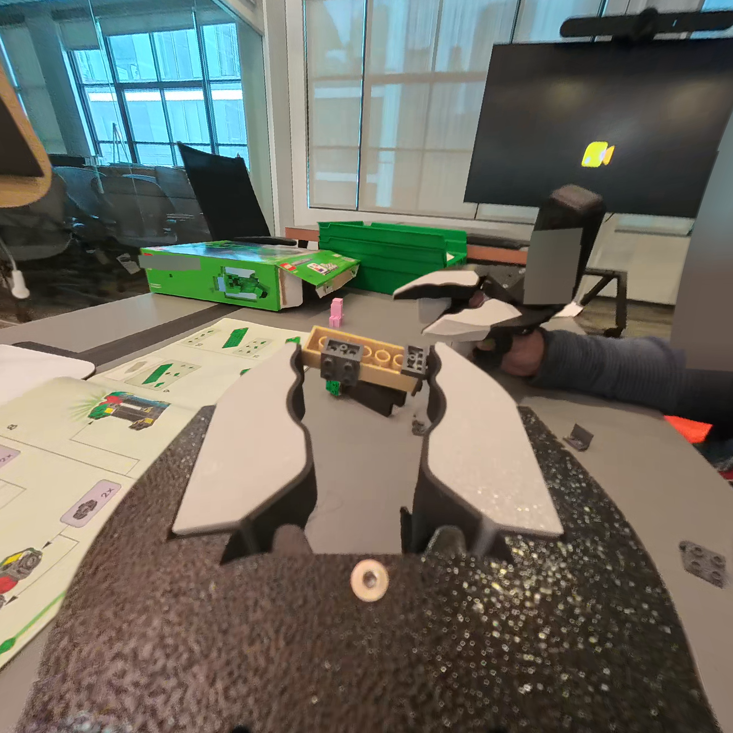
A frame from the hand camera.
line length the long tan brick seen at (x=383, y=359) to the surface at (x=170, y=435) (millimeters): 173
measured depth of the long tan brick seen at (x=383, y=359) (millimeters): 131
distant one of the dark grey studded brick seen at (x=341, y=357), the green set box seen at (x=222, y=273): green set box
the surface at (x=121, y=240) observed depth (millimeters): 2757
